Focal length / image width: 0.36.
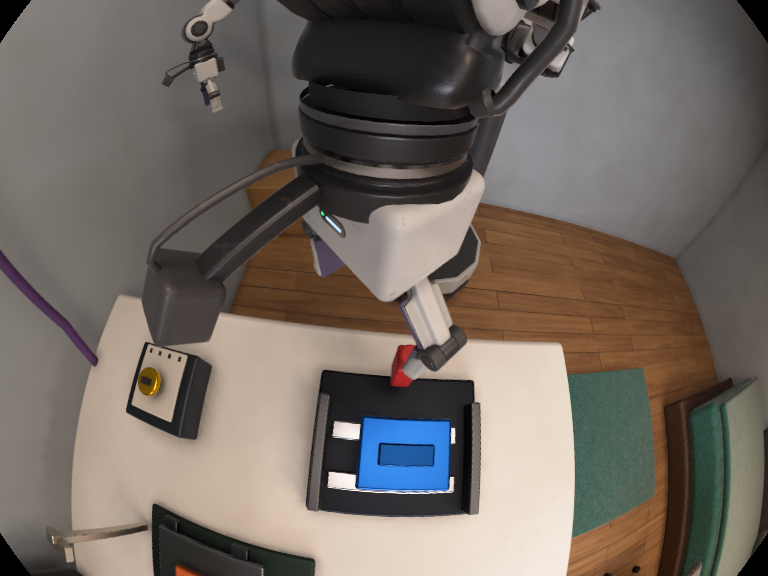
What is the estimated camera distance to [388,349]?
1.497 ft

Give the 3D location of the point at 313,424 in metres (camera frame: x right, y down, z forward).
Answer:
(-0.109, 0.211, 0.379)

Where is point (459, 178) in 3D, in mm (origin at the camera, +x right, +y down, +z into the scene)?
(26, -38, 87)

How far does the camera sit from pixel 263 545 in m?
0.257

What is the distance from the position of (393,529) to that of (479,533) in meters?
0.139

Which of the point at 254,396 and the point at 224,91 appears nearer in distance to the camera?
the point at 254,396

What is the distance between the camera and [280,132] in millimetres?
1456

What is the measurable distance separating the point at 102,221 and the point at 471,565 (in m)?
1.088

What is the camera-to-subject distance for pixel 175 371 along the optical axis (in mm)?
336

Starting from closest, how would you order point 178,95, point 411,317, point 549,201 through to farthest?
point 411,317 → point 178,95 → point 549,201

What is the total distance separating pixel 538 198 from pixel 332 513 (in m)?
2.126

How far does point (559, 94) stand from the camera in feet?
3.479

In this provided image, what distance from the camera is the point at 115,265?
507mm

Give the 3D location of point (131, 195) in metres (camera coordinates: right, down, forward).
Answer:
(-0.737, -0.270, 0.526)

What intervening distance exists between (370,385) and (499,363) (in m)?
0.235

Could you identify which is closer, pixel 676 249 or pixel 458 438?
pixel 458 438

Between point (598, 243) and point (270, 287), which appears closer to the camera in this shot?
point (270, 287)

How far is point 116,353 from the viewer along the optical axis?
381 mm

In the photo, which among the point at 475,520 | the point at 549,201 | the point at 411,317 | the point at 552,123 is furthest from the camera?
the point at 549,201

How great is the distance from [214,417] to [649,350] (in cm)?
239.6

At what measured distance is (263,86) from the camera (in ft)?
3.726

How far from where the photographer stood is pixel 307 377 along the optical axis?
418 millimetres

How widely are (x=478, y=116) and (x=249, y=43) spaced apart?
1540 mm
